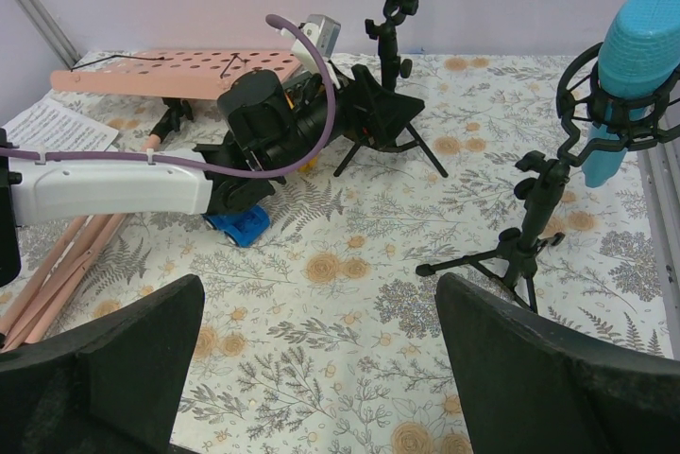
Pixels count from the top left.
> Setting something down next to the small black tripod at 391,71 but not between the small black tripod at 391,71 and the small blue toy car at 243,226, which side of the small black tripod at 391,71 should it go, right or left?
right
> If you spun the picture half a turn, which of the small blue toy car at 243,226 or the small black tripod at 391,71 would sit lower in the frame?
the small black tripod
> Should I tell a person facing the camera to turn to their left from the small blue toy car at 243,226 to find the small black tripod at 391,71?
yes
